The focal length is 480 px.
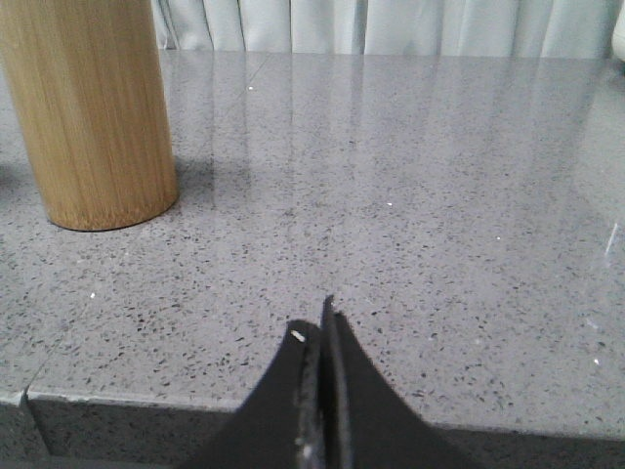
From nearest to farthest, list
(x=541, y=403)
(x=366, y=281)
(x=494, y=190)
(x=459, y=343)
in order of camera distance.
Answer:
1. (x=541, y=403)
2. (x=459, y=343)
3. (x=366, y=281)
4. (x=494, y=190)

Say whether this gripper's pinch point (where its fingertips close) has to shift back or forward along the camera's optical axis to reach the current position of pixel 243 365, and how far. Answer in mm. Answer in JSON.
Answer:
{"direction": "forward", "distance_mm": 78}

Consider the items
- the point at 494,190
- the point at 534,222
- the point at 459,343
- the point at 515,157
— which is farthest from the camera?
the point at 515,157

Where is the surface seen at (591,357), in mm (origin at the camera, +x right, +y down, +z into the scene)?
(117, 55, 201)

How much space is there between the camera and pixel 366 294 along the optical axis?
23.5 cm

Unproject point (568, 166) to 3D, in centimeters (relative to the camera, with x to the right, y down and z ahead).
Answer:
(19.8, -4.3, 36.9)

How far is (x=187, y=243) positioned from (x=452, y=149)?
0.782ft

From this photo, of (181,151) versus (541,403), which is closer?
(541,403)

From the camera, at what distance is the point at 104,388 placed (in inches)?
7.30

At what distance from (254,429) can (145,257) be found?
0.207 m

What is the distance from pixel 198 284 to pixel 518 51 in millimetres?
657

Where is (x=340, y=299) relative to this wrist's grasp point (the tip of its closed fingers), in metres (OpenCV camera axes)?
(0.012, 0.005, 0.115)

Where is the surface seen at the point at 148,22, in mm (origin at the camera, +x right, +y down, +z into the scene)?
(-86, -107, 259)

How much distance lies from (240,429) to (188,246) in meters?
0.209

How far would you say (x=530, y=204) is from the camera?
316mm

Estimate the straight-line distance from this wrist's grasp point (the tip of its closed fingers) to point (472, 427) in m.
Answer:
0.088

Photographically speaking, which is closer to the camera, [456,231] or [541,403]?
[541,403]

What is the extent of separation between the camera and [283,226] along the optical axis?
0.290m

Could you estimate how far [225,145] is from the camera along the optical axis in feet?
1.329

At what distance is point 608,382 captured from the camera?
189mm

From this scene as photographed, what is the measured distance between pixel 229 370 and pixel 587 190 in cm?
27.7

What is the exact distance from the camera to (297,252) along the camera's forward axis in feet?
0.871

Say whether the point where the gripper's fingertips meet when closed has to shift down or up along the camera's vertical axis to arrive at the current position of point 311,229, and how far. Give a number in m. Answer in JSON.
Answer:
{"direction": "up", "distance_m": 0.028}

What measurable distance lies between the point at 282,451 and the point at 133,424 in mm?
142

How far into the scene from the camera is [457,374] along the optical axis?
192 mm

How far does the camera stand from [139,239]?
0.904ft

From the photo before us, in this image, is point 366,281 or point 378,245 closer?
point 366,281
